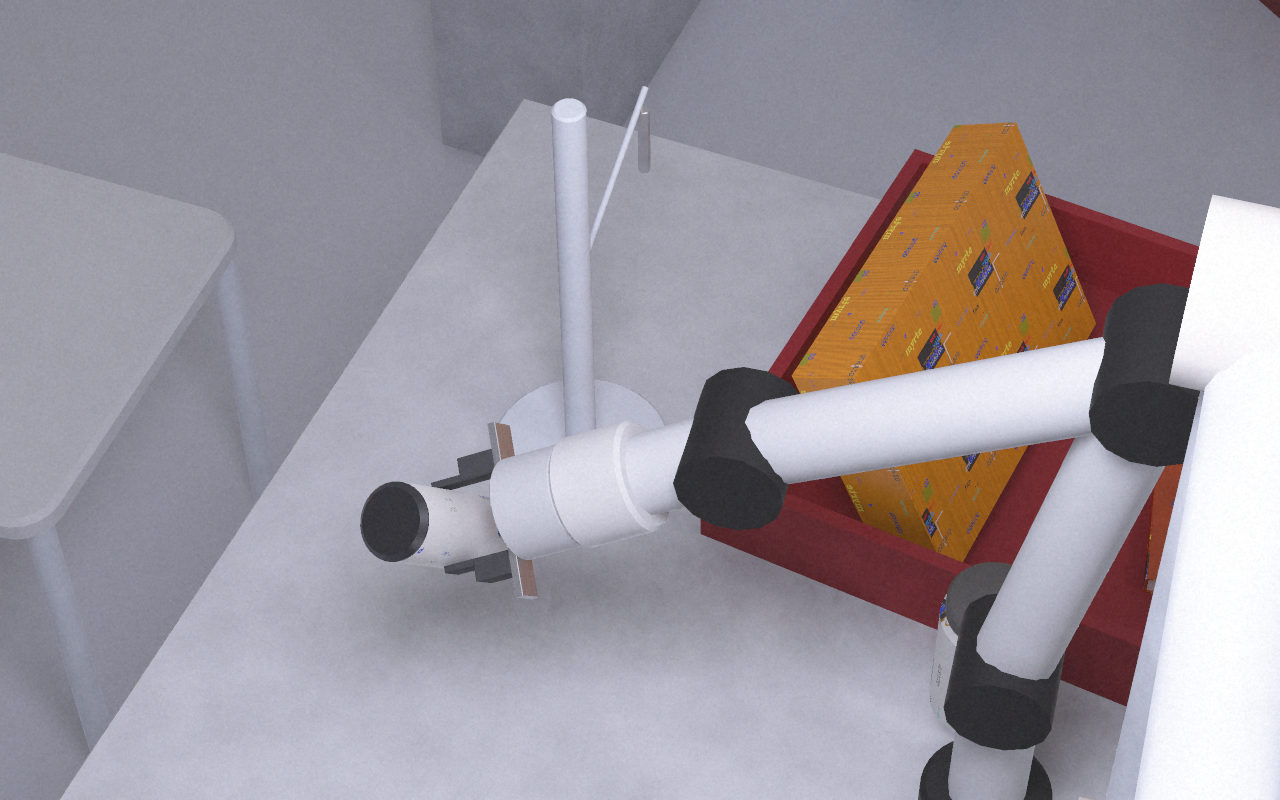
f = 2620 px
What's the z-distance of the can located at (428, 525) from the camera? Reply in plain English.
The camera is 5.6 feet from the can located at (428, 525).
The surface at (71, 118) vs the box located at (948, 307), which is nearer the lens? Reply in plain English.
Pretty sure it's the box located at (948, 307).
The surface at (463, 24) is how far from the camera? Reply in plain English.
Roughly 10.6 feet.
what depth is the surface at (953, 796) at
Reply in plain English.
Depth: 6.0 feet.
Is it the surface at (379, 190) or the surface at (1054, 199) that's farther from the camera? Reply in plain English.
Farther: the surface at (379, 190)
